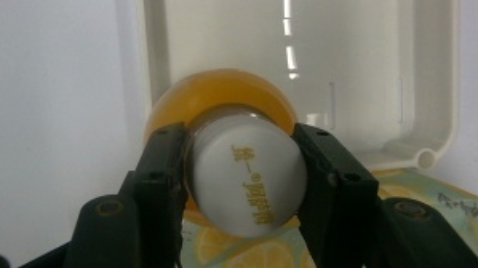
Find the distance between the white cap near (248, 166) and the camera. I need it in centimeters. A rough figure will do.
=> Approximately 9 centimeters.
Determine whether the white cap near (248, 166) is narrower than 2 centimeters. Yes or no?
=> no
